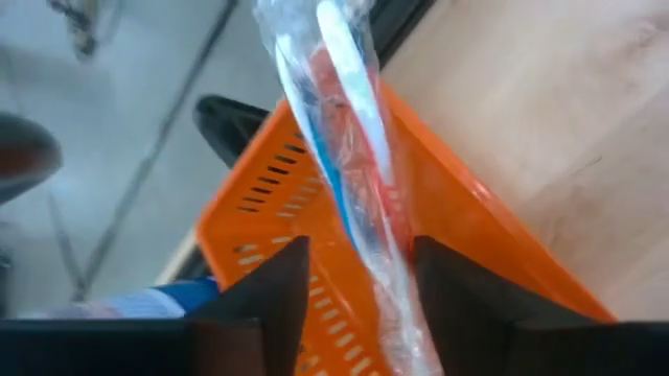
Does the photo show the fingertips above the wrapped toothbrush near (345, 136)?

no

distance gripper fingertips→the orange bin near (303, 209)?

8 cm

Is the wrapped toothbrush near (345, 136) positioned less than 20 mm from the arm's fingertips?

no

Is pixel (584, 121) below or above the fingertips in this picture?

above

